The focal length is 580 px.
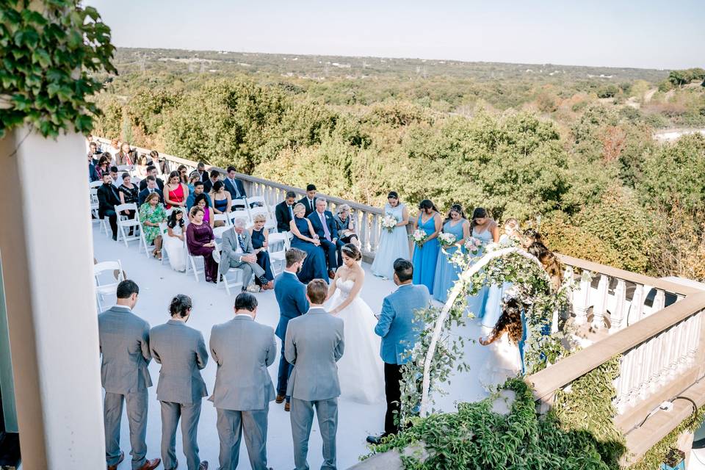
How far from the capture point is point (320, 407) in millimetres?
5172

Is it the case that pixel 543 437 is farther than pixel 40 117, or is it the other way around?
pixel 543 437

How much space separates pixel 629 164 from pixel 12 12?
180ft

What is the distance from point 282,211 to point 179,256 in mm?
2043

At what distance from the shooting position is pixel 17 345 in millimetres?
3500

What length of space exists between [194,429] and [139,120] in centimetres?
4267

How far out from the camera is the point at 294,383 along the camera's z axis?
5.09 meters

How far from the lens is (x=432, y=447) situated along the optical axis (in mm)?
4055

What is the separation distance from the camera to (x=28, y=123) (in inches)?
124

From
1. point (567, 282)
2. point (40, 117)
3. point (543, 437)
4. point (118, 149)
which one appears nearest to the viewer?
point (40, 117)

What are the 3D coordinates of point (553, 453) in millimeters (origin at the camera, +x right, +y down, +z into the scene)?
(1635, 1778, 4727)

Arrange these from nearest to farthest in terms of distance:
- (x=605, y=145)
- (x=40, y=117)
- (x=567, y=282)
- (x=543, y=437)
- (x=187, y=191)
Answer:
(x=40, y=117) < (x=543, y=437) < (x=567, y=282) < (x=187, y=191) < (x=605, y=145)

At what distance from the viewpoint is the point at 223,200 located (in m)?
12.0

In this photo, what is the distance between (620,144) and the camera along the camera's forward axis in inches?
2111

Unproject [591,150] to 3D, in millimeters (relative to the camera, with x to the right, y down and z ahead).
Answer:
(22280, -7837, 54125)

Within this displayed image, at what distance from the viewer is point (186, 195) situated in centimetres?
1256

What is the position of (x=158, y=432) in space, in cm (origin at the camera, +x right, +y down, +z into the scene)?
(-195, 199, 583)

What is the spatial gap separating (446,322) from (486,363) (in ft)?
5.85

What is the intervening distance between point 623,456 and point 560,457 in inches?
54.5

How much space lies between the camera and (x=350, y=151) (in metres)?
31.1

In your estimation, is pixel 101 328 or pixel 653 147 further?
pixel 653 147

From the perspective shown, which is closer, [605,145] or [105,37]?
[105,37]

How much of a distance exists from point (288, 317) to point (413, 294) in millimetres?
1481
